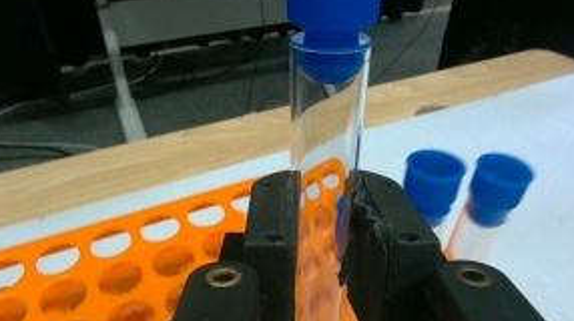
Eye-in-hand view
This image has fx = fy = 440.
the blue cap at <504, 175> major axis length (centimetres)	2
the blue cap at <504, 175> depth (from camera) (centimetres)	13
